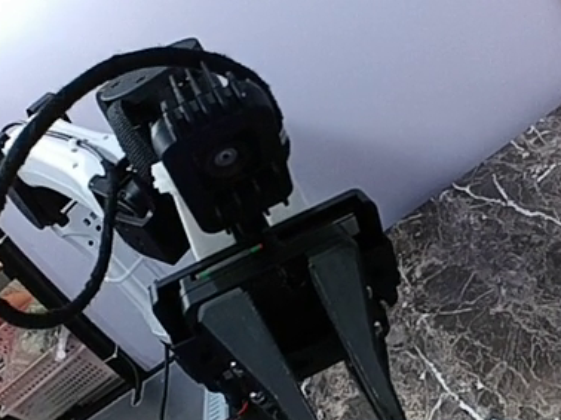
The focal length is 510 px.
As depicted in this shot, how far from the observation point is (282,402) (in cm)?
15.9

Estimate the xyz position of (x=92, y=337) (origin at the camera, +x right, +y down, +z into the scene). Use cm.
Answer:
(-33.4, 22.1, 83.9)

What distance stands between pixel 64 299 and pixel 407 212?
59.9 cm

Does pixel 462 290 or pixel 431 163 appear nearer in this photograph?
pixel 462 290

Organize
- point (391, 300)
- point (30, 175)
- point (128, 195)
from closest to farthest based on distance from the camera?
point (391, 300)
point (128, 195)
point (30, 175)

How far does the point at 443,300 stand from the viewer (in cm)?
56.9

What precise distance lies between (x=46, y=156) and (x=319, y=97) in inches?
17.53

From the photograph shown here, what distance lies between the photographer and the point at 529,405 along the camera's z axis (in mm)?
385

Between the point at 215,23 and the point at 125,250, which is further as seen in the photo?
the point at 215,23

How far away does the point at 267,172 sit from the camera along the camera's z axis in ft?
0.560

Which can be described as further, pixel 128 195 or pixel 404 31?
pixel 404 31

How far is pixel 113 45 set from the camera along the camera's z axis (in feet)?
2.244

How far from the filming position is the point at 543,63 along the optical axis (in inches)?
29.65

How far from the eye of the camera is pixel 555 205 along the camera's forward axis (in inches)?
22.06

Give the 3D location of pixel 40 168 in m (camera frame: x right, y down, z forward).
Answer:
(-0.211, -0.038, 0.415)

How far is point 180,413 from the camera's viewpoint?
720 millimetres

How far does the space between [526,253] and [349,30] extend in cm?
40.2

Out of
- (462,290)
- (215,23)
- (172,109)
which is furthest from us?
(215,23)

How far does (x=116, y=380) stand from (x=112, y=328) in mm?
130

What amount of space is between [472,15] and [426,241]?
36.4cm

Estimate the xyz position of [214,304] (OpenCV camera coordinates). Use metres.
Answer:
(-0.025, 0.035, 0.186)

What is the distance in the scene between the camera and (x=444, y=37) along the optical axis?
2.384ft

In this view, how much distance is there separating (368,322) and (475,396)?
0.335 meters
